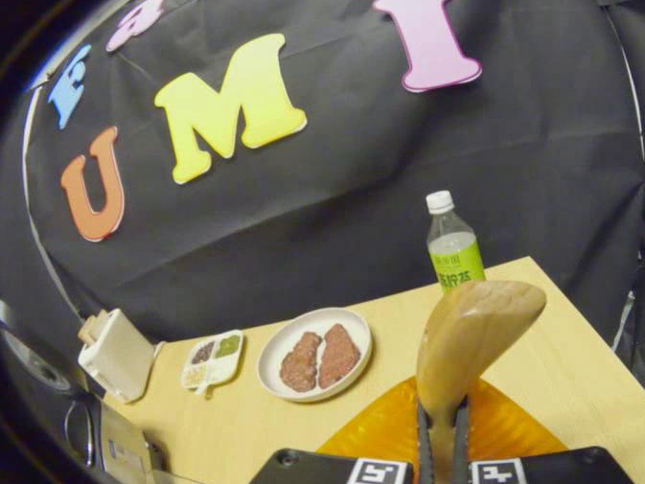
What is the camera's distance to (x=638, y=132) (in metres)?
0.38

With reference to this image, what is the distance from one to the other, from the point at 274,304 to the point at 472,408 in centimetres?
69.9

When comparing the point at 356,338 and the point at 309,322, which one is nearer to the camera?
the point at 356,338

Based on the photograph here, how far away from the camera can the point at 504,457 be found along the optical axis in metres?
0.06

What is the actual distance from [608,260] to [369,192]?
646mm

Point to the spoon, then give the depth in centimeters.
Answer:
[471, 340], 7.8 centimeters

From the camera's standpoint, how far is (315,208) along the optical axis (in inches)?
25.89

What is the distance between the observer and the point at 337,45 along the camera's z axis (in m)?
0.53

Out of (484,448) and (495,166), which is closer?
(484,448)

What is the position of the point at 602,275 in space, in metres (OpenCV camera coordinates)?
(0.713, 0.098, 0.546)

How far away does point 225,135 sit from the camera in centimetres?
64.4

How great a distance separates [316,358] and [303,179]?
399 mm

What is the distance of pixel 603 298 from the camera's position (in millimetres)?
573

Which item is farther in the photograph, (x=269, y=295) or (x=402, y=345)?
(x=269, y=295)

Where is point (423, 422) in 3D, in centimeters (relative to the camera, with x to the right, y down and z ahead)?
(3.0, 7.5, 9.0)

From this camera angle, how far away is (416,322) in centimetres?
44.9

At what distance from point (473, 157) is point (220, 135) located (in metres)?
0.56

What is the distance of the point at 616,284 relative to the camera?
0.54 m
